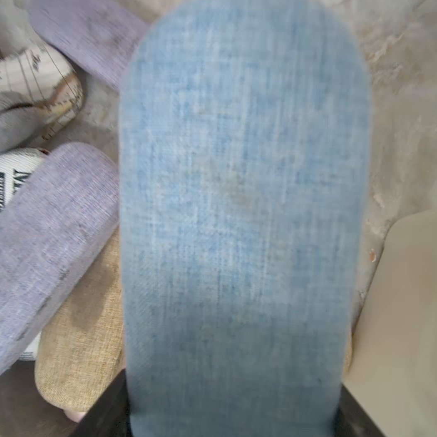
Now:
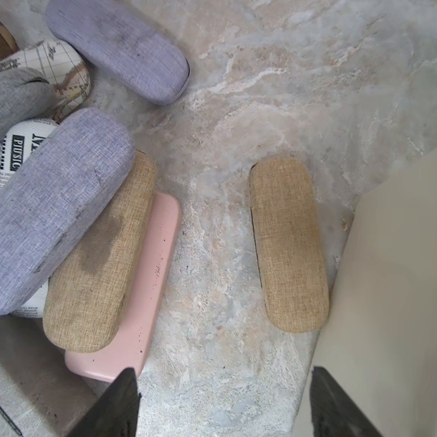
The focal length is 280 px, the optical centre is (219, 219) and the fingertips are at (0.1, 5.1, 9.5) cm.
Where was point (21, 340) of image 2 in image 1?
[17, 387]
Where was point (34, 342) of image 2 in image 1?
[32, 386]
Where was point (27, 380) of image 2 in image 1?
out of view
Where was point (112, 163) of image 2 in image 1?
[100, 215]
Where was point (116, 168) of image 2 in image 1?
[104, 220]
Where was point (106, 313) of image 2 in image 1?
[101, 373]
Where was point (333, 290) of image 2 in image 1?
[356, 330]
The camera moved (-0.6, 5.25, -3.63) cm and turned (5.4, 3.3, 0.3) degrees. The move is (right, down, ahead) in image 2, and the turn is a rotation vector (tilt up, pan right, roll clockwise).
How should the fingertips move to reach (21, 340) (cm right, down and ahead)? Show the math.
Match in image 1: (17, 387)
Lens distortion: small
Without the rotation = (17, 387) rotated by (-5.4, -3.3, -0.3) degrees = (-22, 436)
Shift in y = 436 − 340 = 96 px
Pixels from centre = 436 − 219 = 217 px
Depth = (focal length × move down − pixels from centre × move ahead) / shift = (280 × 5.25 − 217 × (-3.63)) / 96 = (1470 − (-787.71)) / 96 = 2257.71 / 96 = 23.5 cm
Right of the camera ≈ -16.6 cm
Down from the camera ≈ 9.3 cm
From the fingertips = (right, down, depth) − fingertips = (-16.6, 9.3, 23.5) − (0.1, 5.1, 9.5) = (-16.7, 4.2, 14.0) cm
Between the fingers? no
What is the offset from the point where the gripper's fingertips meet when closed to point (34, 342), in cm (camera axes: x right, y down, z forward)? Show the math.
Match in image 1: (32, 386)
Lens distortion: small
Without the rotation = (32, 386) rotated by (-5.4, -3.3, -0.3) degrees = (-5, 434)
Shift in y = 434 − 342 = 92 px
Pixels from centre = 434 − 219 = 215 px
Depth = (focal length × move down − pixels from centre × move ahead) / shift = (280 × 5.25 − 215 × (-3.63)) / 92 = (1470 − (-780.45)) / 92 = 2250.45 / 92 = 24.5 cm
Right of the camera ≈ -16.2 cm
Down from the camera ≈ 10.0 cm
From the fingertips = (right, down, depth) − fingertips = (-16.2, 10.0, 24.5) − (0.1, 5.1, 9.5) = (-16.3, 4.9, 15.0) cm
Between the fingers? no
